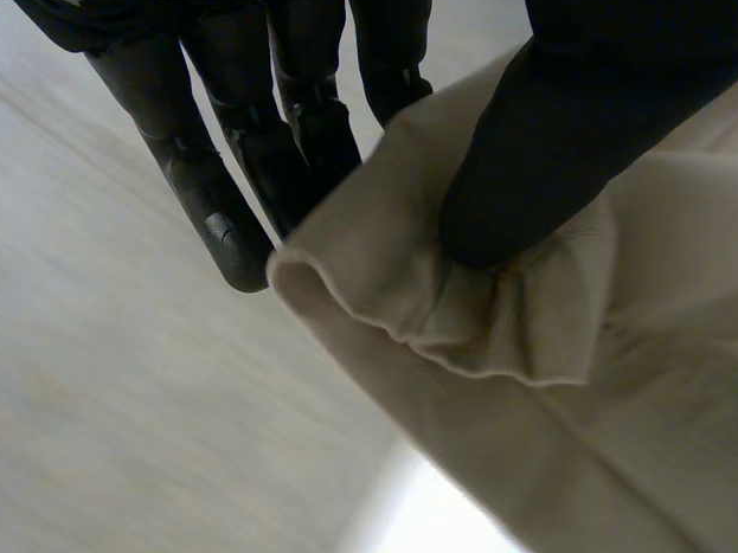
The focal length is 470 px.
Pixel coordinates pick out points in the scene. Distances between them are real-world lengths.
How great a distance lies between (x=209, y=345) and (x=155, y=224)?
17.1 centimetres

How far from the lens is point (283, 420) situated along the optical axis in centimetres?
58.7

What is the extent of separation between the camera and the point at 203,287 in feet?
1.962

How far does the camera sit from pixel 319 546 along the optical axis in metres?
0.564

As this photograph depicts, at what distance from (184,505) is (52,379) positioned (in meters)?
0.208

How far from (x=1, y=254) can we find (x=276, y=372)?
1.143 feet

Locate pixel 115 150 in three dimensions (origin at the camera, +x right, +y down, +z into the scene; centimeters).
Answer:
(-33.0, -16.4, 60.7)

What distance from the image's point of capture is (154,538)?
1.699 feet

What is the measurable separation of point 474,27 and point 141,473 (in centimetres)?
86.8

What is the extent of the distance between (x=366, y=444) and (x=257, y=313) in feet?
0.738

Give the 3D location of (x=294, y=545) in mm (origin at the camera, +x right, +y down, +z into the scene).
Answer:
(-91, 327, 557)

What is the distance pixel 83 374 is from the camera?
1.759 feet

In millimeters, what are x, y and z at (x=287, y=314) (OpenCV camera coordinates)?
(-108, 51, 619)

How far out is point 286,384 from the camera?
1.965 feet

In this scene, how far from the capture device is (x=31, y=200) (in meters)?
0.564

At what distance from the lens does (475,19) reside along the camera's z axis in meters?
0.842

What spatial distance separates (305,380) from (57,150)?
0.427 m

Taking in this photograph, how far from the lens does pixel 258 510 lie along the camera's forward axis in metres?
0.554
